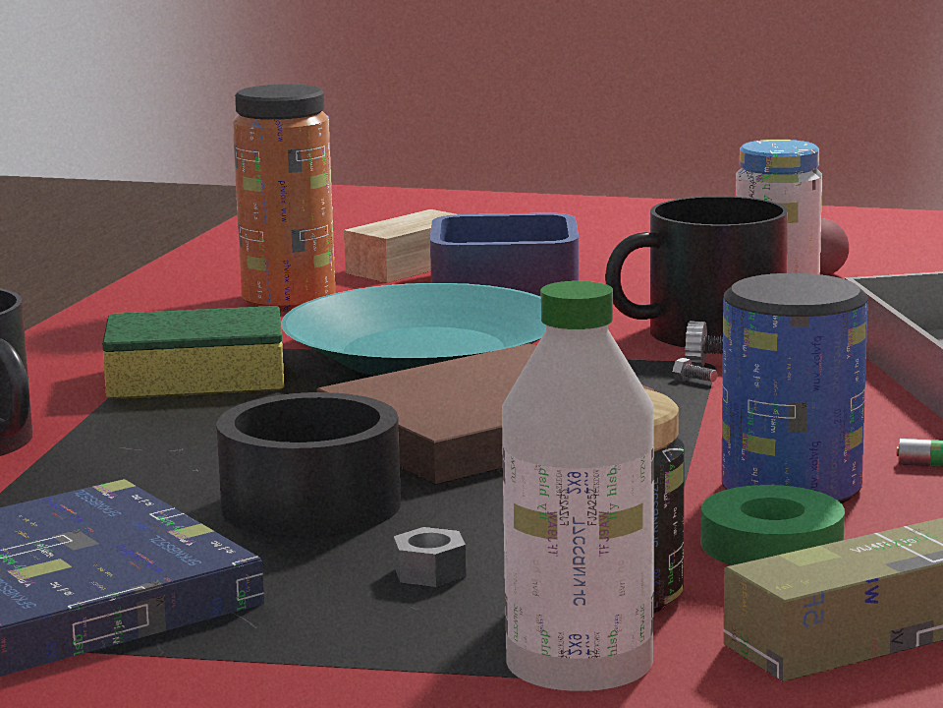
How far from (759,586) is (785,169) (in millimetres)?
625

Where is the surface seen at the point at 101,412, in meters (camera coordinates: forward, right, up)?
(1.317, -0.223, -0.035)

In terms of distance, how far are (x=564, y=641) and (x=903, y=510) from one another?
280 mm

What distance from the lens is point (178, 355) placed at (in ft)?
4.38

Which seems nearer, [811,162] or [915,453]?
[915,453]

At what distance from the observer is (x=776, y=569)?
0.95 metres

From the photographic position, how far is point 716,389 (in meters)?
1.34

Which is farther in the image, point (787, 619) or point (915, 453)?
point (915, 453)

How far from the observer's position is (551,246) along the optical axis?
153.0 centimetres

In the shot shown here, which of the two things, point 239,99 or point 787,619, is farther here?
point 239,99

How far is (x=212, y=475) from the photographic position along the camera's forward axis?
120.2 cm

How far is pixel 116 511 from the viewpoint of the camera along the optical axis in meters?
1.08

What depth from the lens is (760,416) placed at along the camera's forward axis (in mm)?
1119

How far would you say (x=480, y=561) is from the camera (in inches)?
42.14

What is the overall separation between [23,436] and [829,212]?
79.3cm

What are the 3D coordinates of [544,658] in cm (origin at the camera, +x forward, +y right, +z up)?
(92.7, 3.1, -12.9)

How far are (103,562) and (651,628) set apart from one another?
10.27 inches
